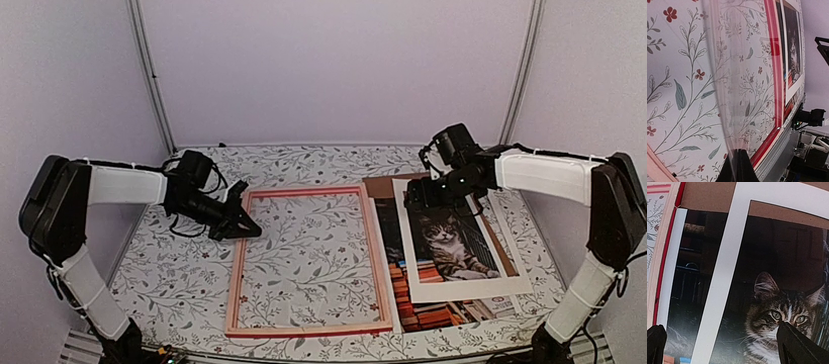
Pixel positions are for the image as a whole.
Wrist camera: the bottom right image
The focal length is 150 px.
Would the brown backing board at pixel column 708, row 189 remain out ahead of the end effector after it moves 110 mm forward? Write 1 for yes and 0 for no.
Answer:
1
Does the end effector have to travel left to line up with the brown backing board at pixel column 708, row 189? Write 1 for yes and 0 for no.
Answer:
1
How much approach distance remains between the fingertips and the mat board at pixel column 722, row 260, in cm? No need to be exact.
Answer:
11 cm in the pointing direction.
